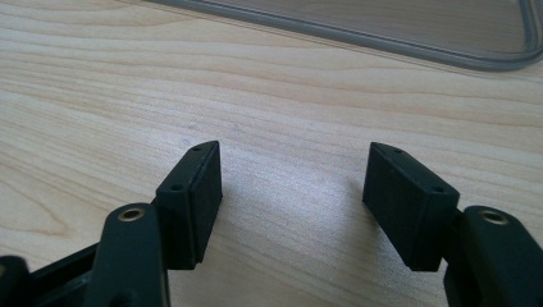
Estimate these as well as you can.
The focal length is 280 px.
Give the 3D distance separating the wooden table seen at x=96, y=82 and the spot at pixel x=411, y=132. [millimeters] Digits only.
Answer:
154
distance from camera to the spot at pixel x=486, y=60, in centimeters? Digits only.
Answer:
14.6
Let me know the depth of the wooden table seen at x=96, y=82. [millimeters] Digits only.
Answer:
139
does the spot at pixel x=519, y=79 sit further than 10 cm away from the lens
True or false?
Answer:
true
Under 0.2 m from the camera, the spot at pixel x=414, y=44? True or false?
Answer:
true
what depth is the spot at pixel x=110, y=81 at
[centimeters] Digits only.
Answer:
13.9
